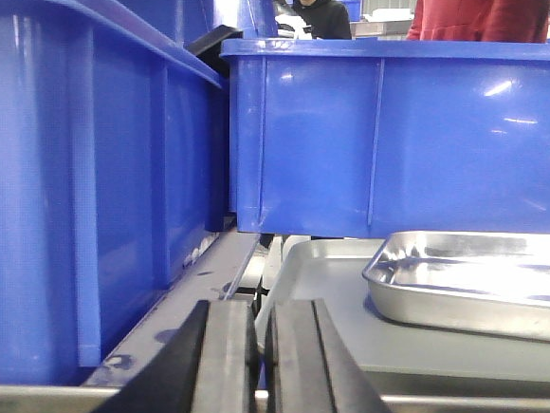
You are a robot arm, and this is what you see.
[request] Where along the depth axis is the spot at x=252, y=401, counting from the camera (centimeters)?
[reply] 8.2 cm.
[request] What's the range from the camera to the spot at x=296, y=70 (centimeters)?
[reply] Roughly 39.9 cm.
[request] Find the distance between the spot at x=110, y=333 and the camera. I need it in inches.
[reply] The camera is 8.3 in from the spot at x=110, y=333.
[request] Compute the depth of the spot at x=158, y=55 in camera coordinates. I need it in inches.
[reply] 10.7 in, roughly.
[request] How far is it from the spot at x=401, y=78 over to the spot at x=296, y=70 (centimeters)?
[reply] That's roughly 9.0 cm.
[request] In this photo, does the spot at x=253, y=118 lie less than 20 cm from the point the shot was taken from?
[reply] no
